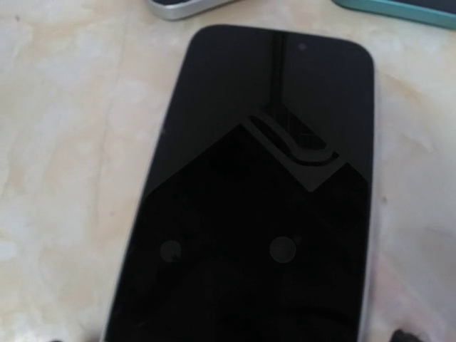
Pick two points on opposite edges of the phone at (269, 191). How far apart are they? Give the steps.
Real size ≈ 6.9 cm
Opposite edges: (146, 181), (369, 200)
Size in the image = √((369 - 146)² + (200 - 181)²) = 224 px
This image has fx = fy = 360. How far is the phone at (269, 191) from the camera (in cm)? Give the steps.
Depth = focal length × real size / size in the image = 360 × 6.9 / 224 = 11.1 cm
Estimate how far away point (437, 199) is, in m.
0.11
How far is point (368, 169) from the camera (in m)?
0.11
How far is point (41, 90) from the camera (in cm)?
13.9
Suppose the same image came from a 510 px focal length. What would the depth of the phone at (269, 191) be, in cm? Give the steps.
Depth = focal length × real size / size in the image = 510 × 6.9 / 224 = 15.7 cm
